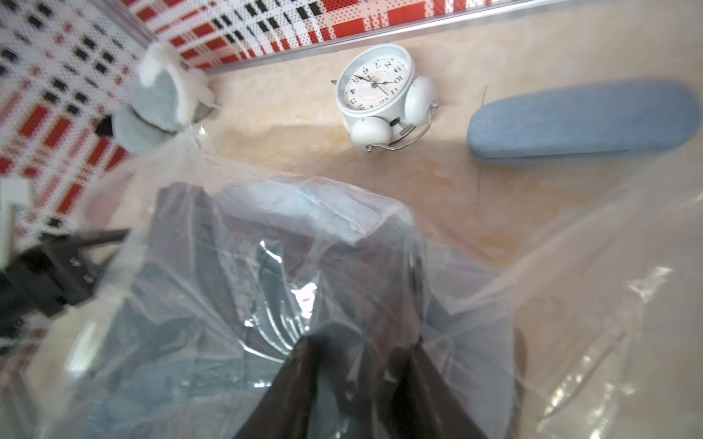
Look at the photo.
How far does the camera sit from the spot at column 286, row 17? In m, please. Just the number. 0.487
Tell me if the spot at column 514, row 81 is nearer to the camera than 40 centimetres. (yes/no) yes
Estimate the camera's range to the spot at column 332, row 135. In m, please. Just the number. 0.376
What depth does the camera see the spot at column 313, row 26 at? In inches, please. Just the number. 19.1
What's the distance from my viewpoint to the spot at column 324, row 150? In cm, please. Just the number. 37.1
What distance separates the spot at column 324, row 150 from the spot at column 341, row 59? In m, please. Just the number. 0.181
